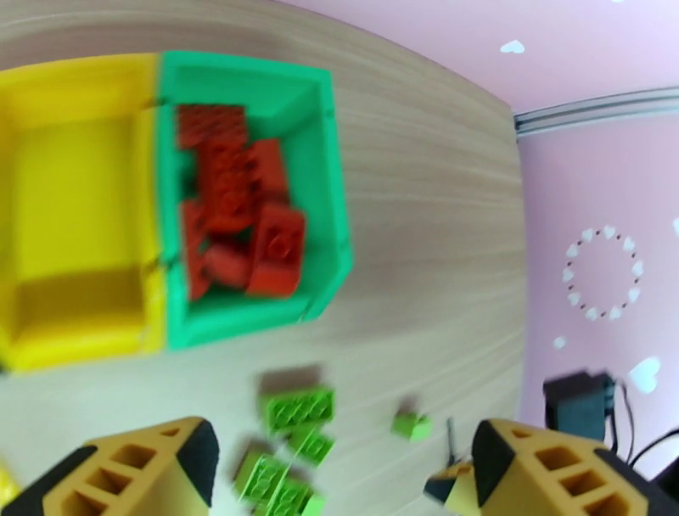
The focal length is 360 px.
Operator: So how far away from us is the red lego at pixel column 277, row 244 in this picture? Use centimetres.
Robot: Approx. 22.9 cm.
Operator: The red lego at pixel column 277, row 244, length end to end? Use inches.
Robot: Approx. 2.4 in.
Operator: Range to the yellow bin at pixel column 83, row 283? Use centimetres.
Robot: Approx. 19.5 cm.
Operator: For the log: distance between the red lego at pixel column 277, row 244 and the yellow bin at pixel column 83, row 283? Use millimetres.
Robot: Approx. 143 mm.
